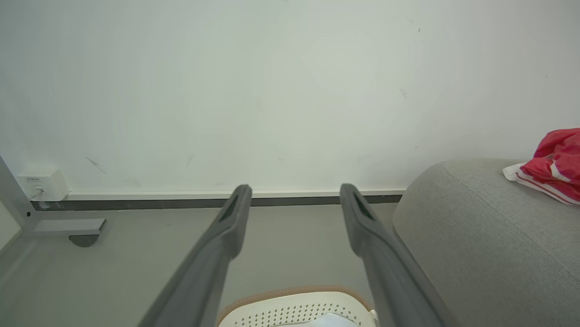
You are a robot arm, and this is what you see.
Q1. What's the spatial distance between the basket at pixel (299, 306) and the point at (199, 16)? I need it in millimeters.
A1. About 664 mm apart.

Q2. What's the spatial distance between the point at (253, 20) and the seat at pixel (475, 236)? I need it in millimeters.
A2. About 661 mm apart.

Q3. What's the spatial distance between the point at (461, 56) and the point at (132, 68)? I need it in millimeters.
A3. About 892 mm apart.

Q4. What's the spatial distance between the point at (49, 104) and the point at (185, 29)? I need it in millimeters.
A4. About 408 mm apart.

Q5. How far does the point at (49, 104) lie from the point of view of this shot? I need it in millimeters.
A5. That's 529 mm.

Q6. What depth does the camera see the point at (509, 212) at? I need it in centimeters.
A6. 39.6 cm from the camera.

